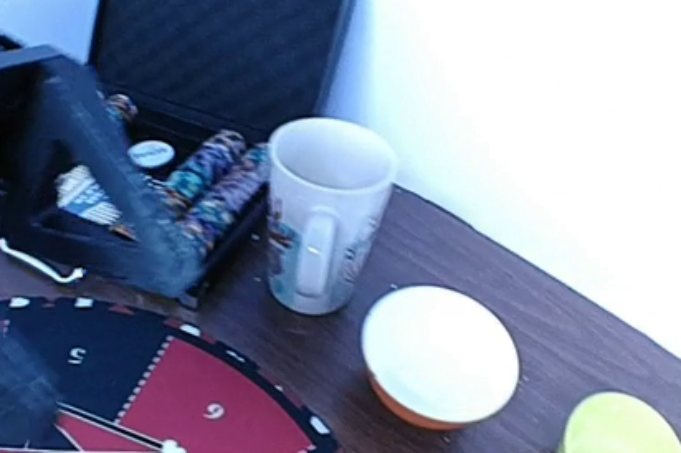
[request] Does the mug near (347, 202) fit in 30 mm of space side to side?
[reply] No.
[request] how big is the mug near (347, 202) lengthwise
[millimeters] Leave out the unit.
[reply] 154
